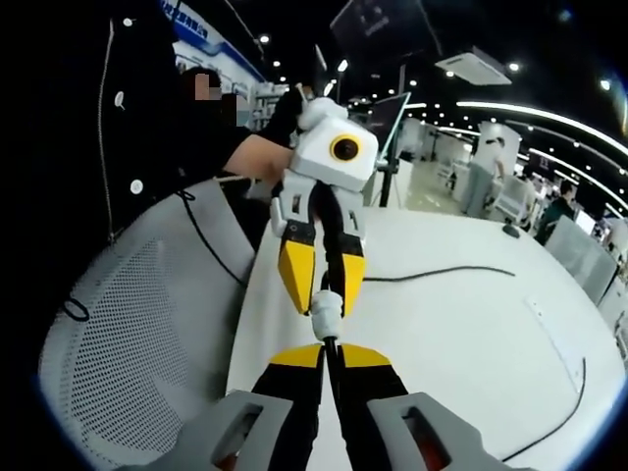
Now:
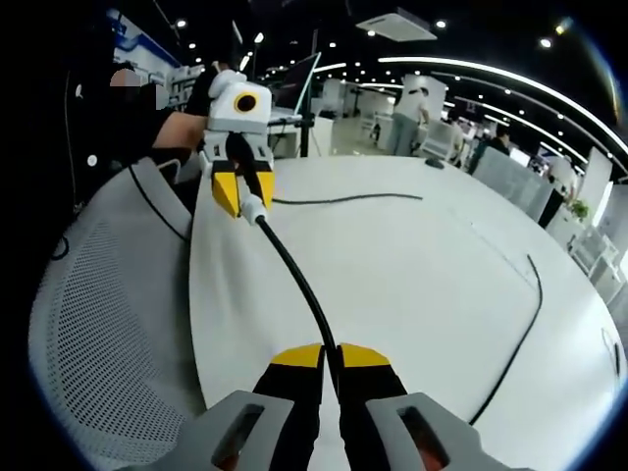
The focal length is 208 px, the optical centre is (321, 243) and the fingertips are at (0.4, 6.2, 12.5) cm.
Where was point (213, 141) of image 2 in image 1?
[294, 188]
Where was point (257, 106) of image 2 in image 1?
[359, 157]
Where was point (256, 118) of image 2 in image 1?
[354, 171]
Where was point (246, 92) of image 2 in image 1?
[347, 135]
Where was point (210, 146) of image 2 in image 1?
[289, 194]
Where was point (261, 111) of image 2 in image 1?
[362, 164]
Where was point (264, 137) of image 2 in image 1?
[358, 198]
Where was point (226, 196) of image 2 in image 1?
[294, 281]
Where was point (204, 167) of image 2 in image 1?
[275, 220]
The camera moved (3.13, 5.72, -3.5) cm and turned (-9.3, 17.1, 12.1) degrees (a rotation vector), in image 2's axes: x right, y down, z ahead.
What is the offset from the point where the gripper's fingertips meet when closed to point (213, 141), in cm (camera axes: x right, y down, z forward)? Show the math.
In image 1: (294, 188)
Lens distortion: too large to triangulate
Depth by eye ≈ 19.8 cm
Right of the camera ≈ -12.6 cm
Down from the camera ≈ -11.8 cm
Offset = (right, down, depth) - fingertips = (-12.6, -11.8, 19.8) - (0.4, 6.2, 12.5) = (-13.0, -18.0, 7.3) cm
Between the fingers? no
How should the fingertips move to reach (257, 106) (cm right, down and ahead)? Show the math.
In image 1: (359, 157)
Lens distortion: too large to triangulate
Depth by eye ≈ 20.4 cm
Right of the camera ≈ -7.7 cm
Down from the camera ≈ -16.6 cm
Offset = (right, down, depth) - fingertips = (-7.7, -16.6, 20.4) - (0.4, 6.2, 12.5) = (-8.1, -22.8, 7.9) cm
Between the fingers? no
